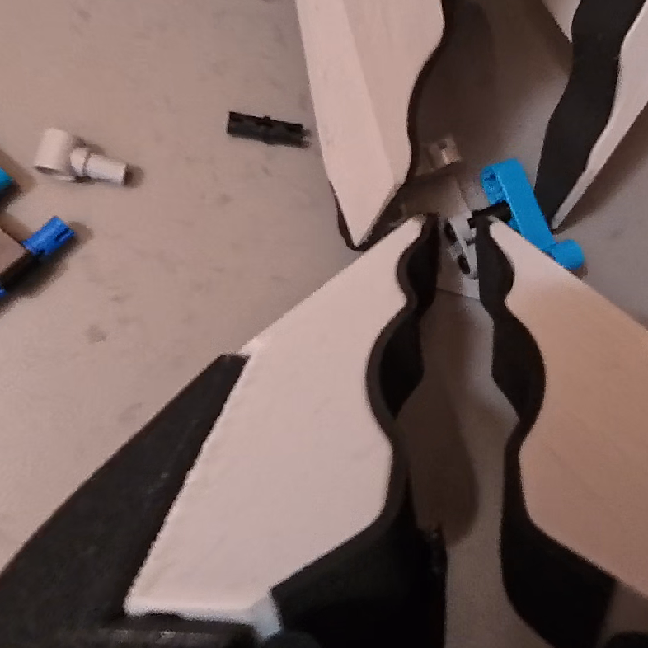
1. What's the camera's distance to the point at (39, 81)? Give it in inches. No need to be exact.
6 inches
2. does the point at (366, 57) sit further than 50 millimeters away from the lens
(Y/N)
Y
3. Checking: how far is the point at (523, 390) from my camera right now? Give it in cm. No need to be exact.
10 centimeters
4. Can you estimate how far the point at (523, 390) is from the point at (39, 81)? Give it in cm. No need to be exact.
12 centimeters
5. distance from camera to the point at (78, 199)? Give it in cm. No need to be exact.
15 centimeters
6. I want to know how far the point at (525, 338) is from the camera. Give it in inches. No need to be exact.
4 inches
